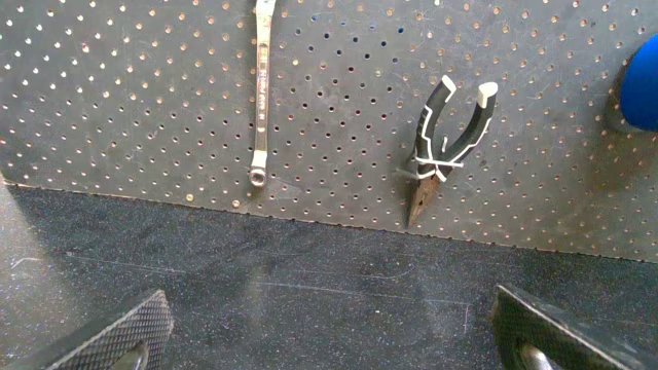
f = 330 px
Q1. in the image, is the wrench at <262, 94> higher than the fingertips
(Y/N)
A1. Y

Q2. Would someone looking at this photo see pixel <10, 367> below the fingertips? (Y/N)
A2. Y

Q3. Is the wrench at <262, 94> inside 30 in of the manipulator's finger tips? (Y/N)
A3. Y

